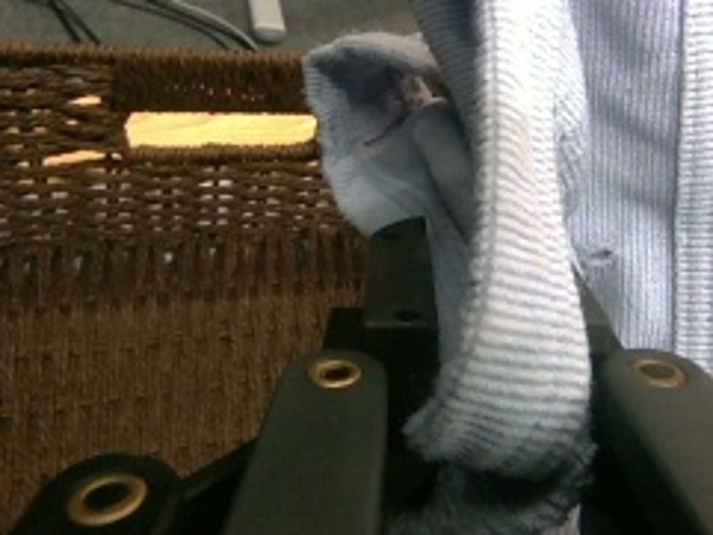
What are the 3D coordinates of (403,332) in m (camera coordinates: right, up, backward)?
(0.006, -0.008, -0.081)

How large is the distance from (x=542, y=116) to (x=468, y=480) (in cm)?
4.6

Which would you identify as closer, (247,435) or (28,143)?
(28,143)

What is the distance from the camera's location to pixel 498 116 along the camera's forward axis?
0.08 meters

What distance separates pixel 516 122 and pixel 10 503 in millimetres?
253

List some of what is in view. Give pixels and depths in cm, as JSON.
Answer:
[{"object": "garment", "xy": [510, 341], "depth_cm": 7.1}]

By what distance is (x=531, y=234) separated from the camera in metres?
0.07

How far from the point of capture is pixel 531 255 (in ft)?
0.24

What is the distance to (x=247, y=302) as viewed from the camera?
0.32 metres

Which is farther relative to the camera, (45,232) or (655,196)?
(45,232)

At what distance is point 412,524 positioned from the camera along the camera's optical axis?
84 mm

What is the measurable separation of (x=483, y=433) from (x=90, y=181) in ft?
0.84

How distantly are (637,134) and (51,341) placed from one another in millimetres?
263

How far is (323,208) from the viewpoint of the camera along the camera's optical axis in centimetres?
33.3

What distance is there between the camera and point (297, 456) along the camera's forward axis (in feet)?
0.20

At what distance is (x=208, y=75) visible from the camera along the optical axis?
0.25 metres

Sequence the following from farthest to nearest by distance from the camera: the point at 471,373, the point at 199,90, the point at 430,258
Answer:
the point at 199,90 → the point at 430,258 → the point at 471,373

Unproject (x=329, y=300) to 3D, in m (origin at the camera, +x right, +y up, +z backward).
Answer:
(-0.013, -0.017, -0.331)
